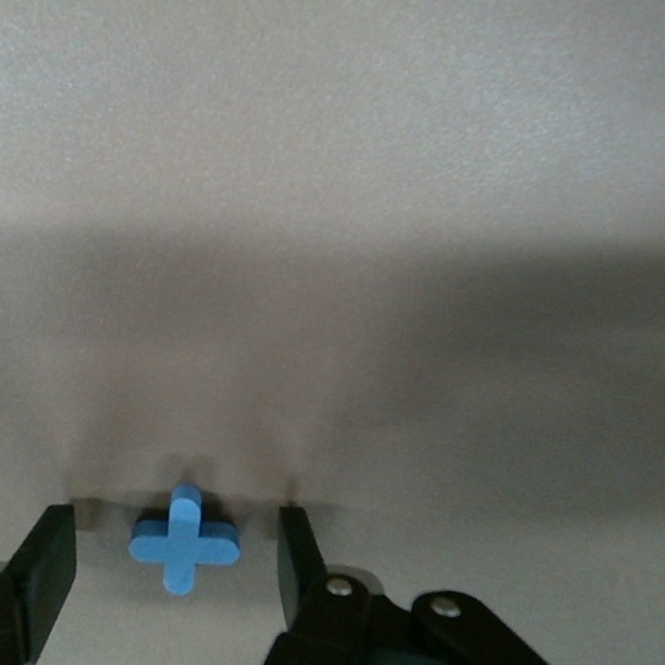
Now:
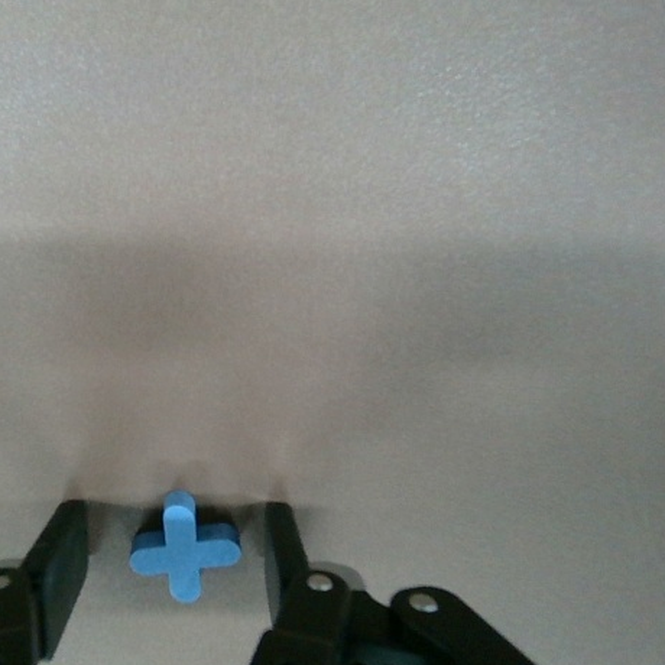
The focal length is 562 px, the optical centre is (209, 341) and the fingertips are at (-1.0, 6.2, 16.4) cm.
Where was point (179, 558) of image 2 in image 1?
[178, 550]
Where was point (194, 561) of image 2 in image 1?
[192, 556]
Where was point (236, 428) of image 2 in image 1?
[244, 423]
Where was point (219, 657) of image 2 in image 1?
[208, 647]
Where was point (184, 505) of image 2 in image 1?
[191, 498]
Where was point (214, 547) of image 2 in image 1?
[215, 544]
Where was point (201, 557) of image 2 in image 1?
[200, 552]
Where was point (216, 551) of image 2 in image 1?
[215, 549]
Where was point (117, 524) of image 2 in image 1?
[119, 511]
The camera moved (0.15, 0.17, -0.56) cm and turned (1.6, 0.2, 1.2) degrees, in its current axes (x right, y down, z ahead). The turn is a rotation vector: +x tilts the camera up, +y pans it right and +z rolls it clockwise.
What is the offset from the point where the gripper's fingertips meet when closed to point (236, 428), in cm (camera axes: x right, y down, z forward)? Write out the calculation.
In image 1: (244, 423)
Lens distortion: small
Corrected for the turn = (244, 423) rotated by (-1.6, -0.2, -1.2) degrees = (244, 438)
Disparity in y = 438 − 428 = 10 px
Pixels from centre = 438 − 341 = 97 px
Depth = (focal length × move down − pixels from centre × move ahead) / disparity = (562 × 0.17 − 97 × (-0.56)) / 10 = (95.54 − (-54.32)) / 10 = 149.86 / 10 = 15.0 cm
Right of the camera = (x − centre x) × depth / focal length = (236 − 209) × 15.0 / 562 = 0.7 cm
Down from the camera = (y − centre y) × depth / focal length = (428 − 341) × 15.0 / 562 = 2.3 cm
From the fingertips = (right, down, depth) − fingertips = (0.7, 2.3, 15.0) − (-1.0, 6.2, 16.4) = (1.7, -3.9, -1.4) cm
Would closing now pinch that exact spot? no
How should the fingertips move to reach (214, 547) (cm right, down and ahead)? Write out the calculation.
In image 1: (215, 544)
Lens distortion: small
Corrected for the turn = (215, 544) rotated by (-1.6, -0.2, -1.2) degrees = (218, 562)
Disparity in y = 562 − 547 = 15 px
Pixels from centre = 562 − 341 = 221 px
Depth = (focal length × move down − pixels from centre × move ahead) / disparity = (562 × 0.17 − 221 × (-0.56)) / 15 = (95.54 − (-123.76)) / 15 = 219.3 / 15 = 14.6 cm
Right of the camera = (x − centre x) × depth / focal length = (214 − 209) × 14.6 / 562 = 0.1 cm
Down from the camera = (y − centre y) × depth / focal length = (547 − 341) × 14.6 / 562 = 5.4 cm
From the fingertips = (right, down, depth) − fingertips = (0.1, 5.4, 14.6) − (-1.0, 6.2, 16.4) = (1.1, -0.8, -1.8) cm
Would closing now pinch that exact spot? yes
